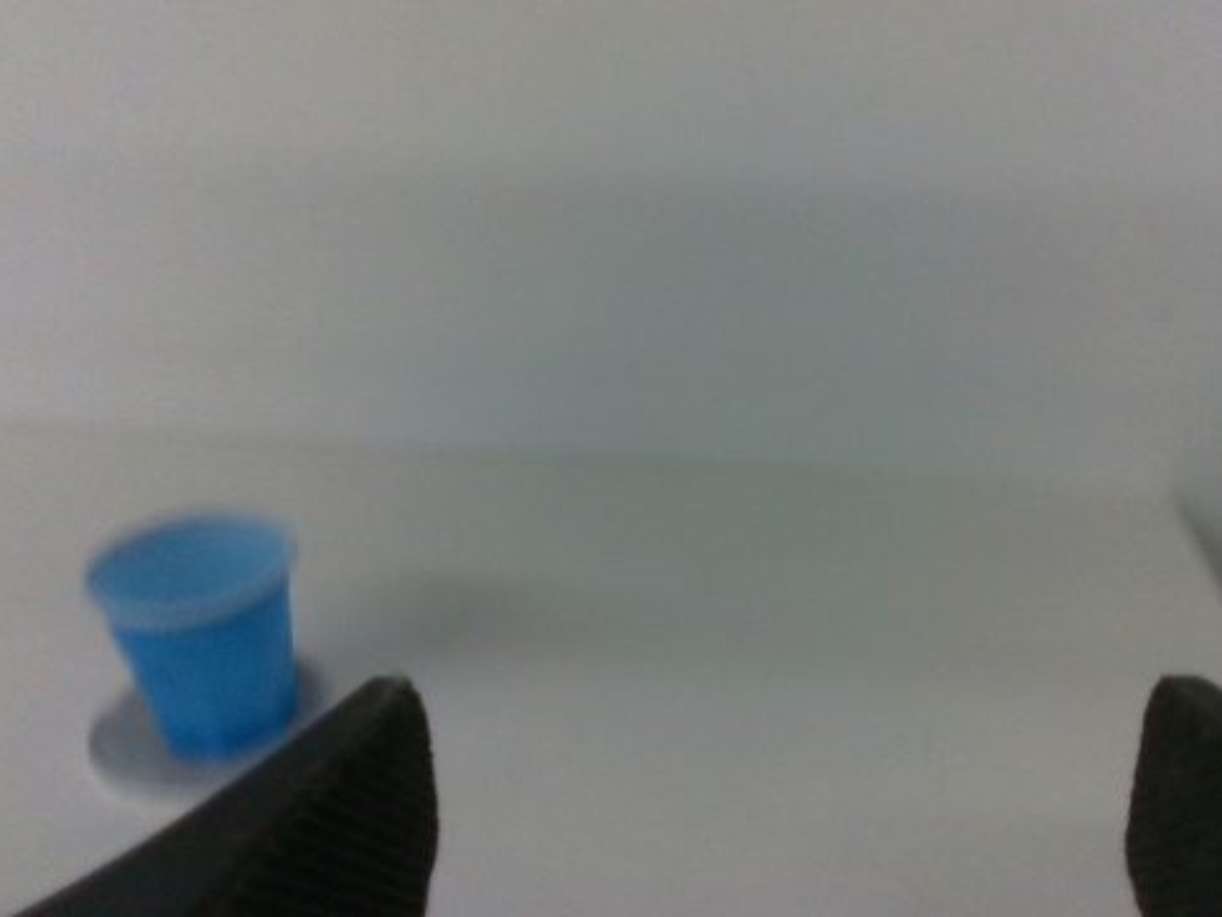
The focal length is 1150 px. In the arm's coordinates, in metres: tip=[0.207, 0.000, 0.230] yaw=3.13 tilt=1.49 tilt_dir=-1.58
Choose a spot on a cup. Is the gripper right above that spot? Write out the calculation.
Cup: at (202, 632)
Going straight down, the gripper lands: below the picture
Error right in the picture ≈ -0.185 m
Error up in the picture ≈ 0.242 m
Picture right, in the arm's axes = (cos(yaw), sin(yaw)) = (cos(3.13), sin(3.13)) = (-1.000, 0.012)
Picture up, in the arm's axes = (-sin(yaw), cos(yaw)) = (-0.012, -1.000)
Move = error right * picture right + error up * picture up = -0.185 * (-1.000, 0.012) + 0.242 * (-0.012, -1.000) = (0.182, -0.244) m
New position = tip + move = (0.207, 0.000) + (0.182, -0.244) = (0.389, -0.244) m
Distance to move = sqrt(0.182^2 + (-0.244)^2) = 0.304 m
Lined up (within 0.02 m)? 0.304 >= 0.02, so no
